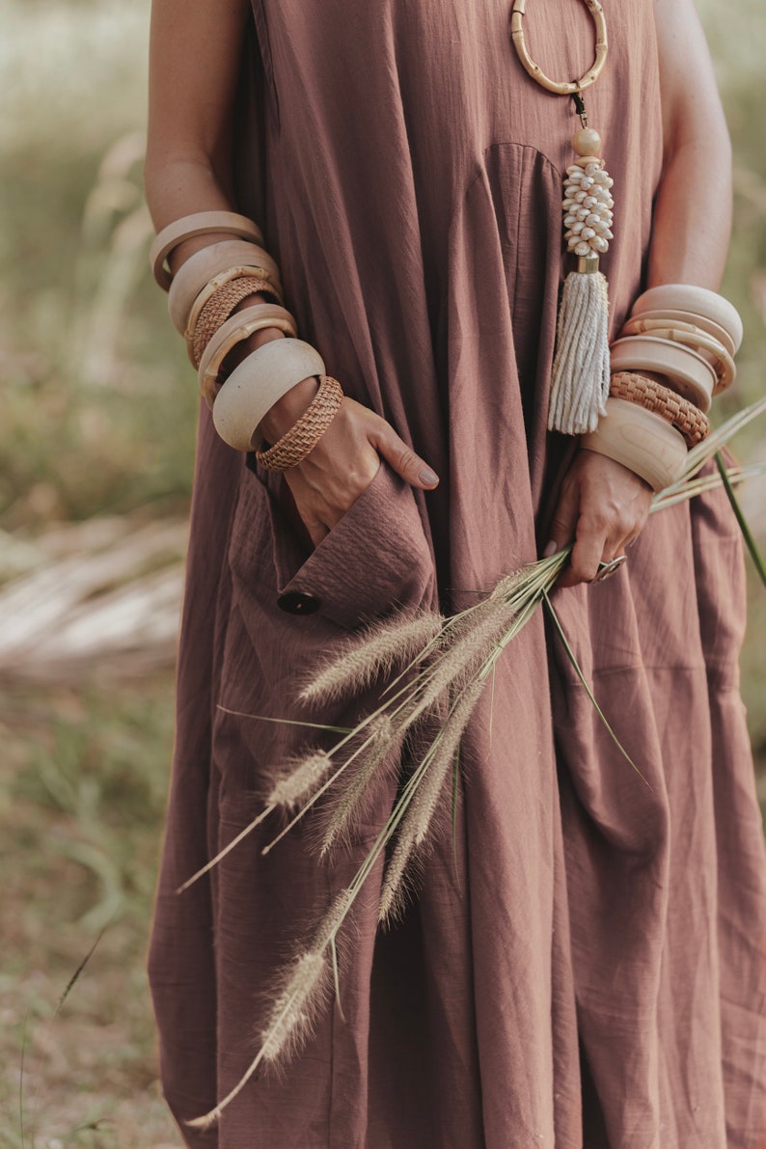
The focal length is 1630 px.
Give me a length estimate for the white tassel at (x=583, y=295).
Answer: 8.8 in.
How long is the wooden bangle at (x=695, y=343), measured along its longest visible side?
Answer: 3.2 in.
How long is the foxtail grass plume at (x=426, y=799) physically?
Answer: 6.5 in.
